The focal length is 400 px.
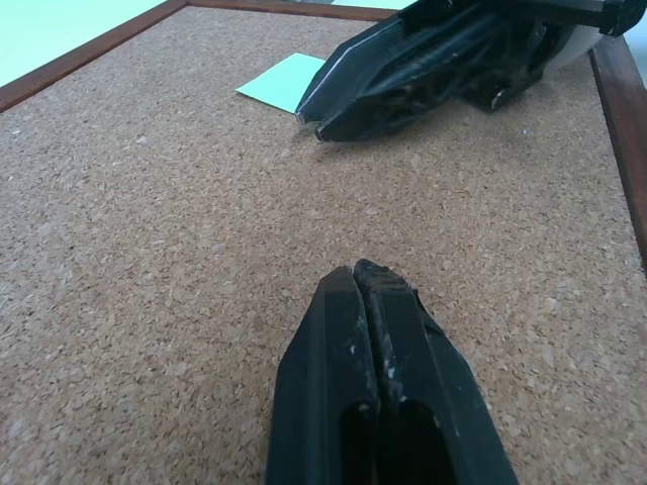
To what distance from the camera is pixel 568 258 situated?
11.2 cm

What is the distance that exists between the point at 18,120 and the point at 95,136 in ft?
0.147

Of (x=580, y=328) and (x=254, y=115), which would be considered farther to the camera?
(x=254, y=115)

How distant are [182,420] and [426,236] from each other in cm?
8.1

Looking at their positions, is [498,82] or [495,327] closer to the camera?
[495,327]

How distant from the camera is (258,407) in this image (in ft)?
0.281

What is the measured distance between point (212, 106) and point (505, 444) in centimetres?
16.7

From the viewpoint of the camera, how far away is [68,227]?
12.6 cm

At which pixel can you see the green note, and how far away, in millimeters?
(284,80), 193 millimeters

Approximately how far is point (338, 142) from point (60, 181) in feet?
0.341

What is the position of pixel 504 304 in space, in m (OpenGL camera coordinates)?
(0.047, -0.015, -0.102)

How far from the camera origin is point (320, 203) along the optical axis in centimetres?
13.1

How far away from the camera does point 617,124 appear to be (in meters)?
0.157

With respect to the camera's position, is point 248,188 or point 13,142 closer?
point 248,188

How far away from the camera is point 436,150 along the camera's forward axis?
0.492ft

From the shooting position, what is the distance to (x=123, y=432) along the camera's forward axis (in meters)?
0.083

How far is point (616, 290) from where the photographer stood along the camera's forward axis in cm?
10.4

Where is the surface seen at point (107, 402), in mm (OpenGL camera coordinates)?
(-48, -35, -87)
